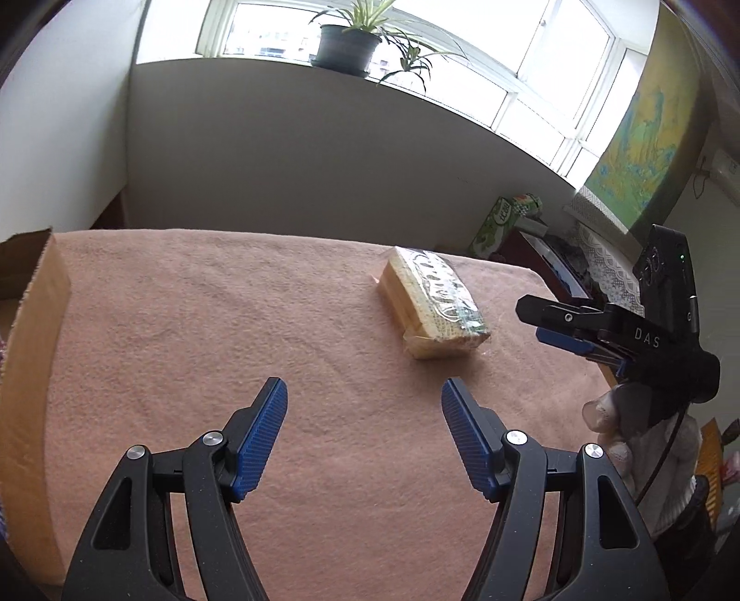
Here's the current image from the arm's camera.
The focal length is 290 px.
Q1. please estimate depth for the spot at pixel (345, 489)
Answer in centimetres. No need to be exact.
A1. ~14 centimetres

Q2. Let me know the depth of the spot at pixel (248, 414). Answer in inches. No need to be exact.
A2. ~3 inches

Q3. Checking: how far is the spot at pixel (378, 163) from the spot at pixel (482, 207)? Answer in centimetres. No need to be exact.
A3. ~40 centimetres

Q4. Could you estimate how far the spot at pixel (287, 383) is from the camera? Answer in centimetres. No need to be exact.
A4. ~18 centimetres

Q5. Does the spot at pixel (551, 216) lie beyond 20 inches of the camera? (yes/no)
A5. Yes

